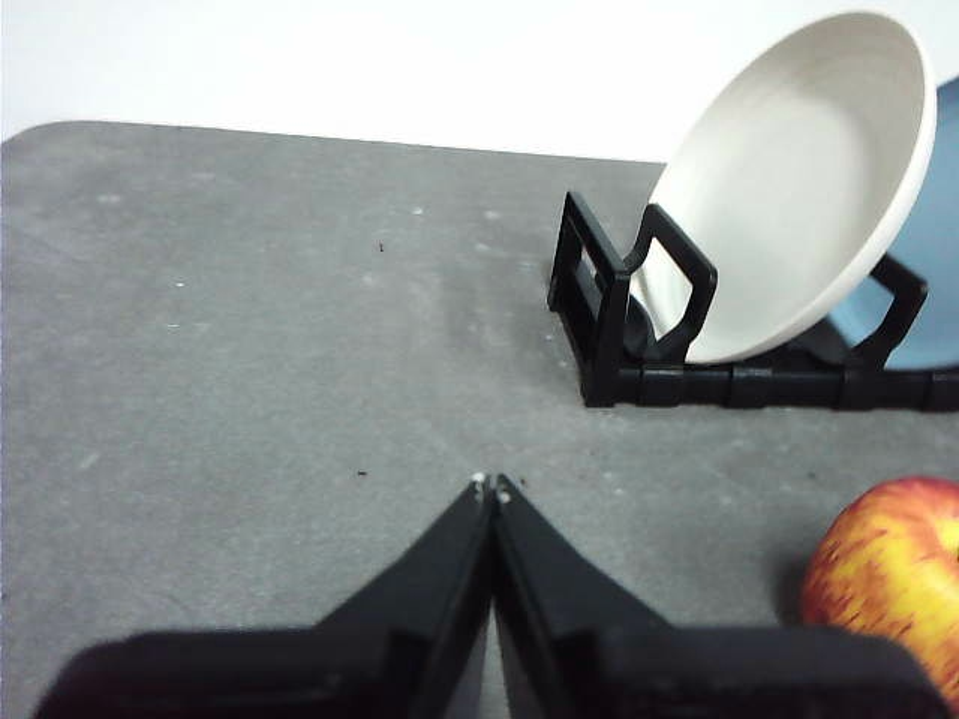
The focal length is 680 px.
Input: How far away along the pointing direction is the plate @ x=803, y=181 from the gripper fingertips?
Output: I'd say 28.3 cm.
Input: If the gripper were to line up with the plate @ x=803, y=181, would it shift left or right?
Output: Right, that's it.
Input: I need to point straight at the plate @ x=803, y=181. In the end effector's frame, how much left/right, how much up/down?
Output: The gripper should go 17.1 cm to the right and 3.1 cm up.
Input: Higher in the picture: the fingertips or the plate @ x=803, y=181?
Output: In the picture, the plate @ x=803, y=181 appears higher than the fingertips.
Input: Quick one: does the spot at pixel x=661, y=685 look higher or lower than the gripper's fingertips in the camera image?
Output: The spot at pixel x=661, y=685 is lower in the camera image.
